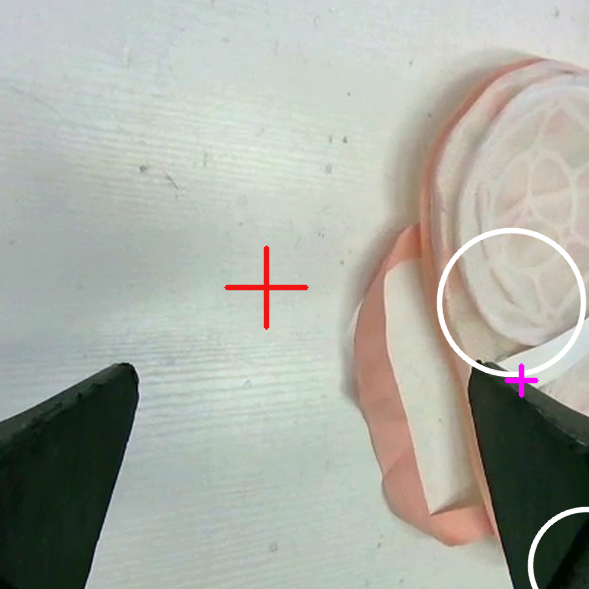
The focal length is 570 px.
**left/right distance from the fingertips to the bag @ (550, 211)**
right: 128 mm

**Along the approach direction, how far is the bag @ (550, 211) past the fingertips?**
159 mm

